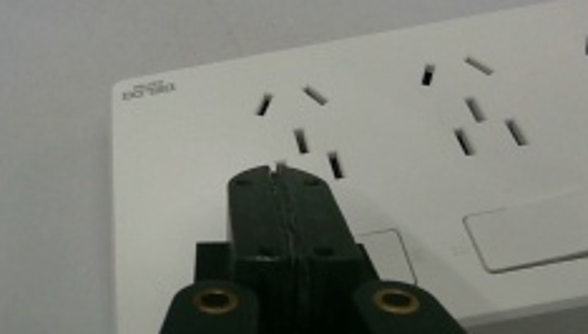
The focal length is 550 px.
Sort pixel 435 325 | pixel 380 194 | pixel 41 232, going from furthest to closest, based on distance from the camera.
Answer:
1. pixel 41 232
2. pixel 380 194
3. pixel 435 325

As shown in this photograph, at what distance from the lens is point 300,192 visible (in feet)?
0.310

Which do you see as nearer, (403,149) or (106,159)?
(403,149)

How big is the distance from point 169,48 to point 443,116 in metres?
0.102

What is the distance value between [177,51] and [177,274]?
0.386 ft

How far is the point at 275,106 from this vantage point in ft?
0.471

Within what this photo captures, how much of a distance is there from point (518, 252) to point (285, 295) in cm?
6.1

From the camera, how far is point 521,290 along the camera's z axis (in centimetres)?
11.3

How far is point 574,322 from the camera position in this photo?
0.120 m

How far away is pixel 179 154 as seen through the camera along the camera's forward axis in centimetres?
13.5

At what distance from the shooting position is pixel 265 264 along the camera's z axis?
77 mm

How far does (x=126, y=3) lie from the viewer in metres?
0.209

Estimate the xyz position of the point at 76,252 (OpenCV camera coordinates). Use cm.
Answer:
(-6.0, 2.4, 14.5)

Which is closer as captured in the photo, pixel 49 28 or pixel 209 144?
pixel 209 144

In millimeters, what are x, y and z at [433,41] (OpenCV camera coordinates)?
(38, -35, 157)

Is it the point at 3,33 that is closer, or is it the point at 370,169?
the point at 370,169

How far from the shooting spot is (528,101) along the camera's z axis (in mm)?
142

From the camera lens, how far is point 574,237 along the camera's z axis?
12.0 centimetres

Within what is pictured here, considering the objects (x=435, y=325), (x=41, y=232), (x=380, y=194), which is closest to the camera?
(x=435, y=325)

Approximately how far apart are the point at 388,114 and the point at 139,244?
7.1 cm

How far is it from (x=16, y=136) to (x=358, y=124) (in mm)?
111

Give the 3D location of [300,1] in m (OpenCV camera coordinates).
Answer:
(0.002, -0.062, 0.207)

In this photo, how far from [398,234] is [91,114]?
0.359ft
